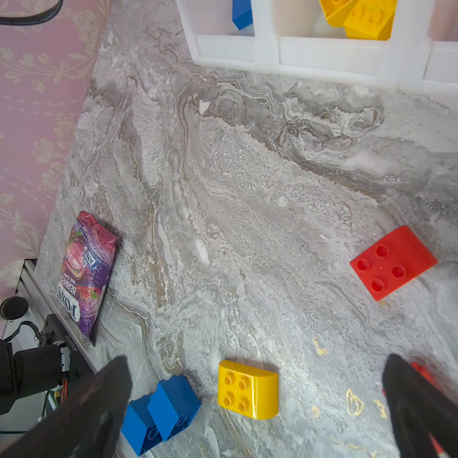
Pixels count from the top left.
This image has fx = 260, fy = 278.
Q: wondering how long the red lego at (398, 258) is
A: 4.8 centimetres, roughly.
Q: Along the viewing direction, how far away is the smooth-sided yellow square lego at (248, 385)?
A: Approximately 22.5 centimetres.
